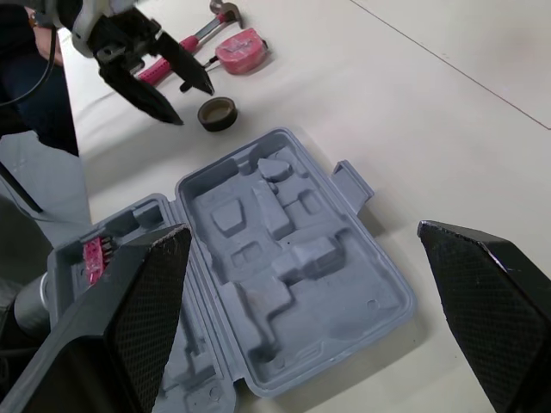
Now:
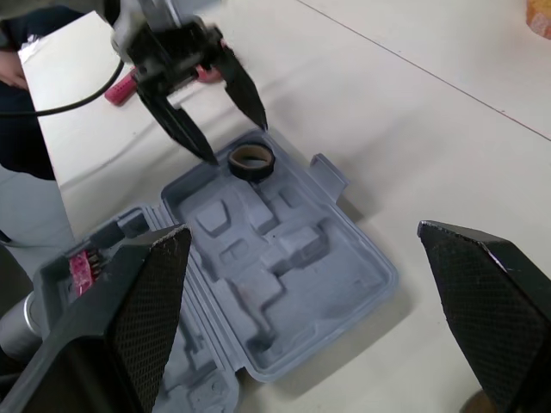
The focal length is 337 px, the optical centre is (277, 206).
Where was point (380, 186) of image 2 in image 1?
[406, 200]
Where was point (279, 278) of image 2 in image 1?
[289, 287]
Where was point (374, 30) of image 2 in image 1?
[416, 30]
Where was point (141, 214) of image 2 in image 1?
[157, 206]
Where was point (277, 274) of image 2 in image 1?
[288, 283]
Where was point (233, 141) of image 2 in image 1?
[257, 138]
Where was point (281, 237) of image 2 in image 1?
[296, 244]
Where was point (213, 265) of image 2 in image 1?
[223, 266]
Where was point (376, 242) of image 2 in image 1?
[396, 260]
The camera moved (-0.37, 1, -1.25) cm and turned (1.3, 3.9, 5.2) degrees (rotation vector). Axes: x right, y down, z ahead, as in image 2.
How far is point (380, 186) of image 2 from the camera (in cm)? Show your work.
Same point in image 1: (406, 200)
Lens distortion: small
Without the rotation = (406, 200) rotated by (-1.3, -3.9, -5.2) degrees = (380, 197)
Shift in y = 197 - 186 = 11 px
Pixels from centre = 197 - 206 = -9 px
Depth = (focal length * move down - pixels from centre * move ahead) / shift = (337 * 1 - (-9) * (-1.25)) / 11 = (337 - 11.25) / 11 = 325.75 / 11 = 29.6 cm
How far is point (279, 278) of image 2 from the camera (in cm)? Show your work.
Same point in image 1: (289, 287)
Lens distortion: small
Without the rotation = (289, 287) rotated by (-1.3, -3.9, -5.2) degrees = (274, 295)
Shift in y = 295 - 278 = 17 px
Pixels from centre = 295 - 206 = 89 px
Depth = (focal length * move down - pixels from centre * move ahead) / shift = (337 * 1 - 89 * (-1.25)) / 17 = (337 - (-111.25)) / 17 = 448.25 / 17 = 26.4 cm
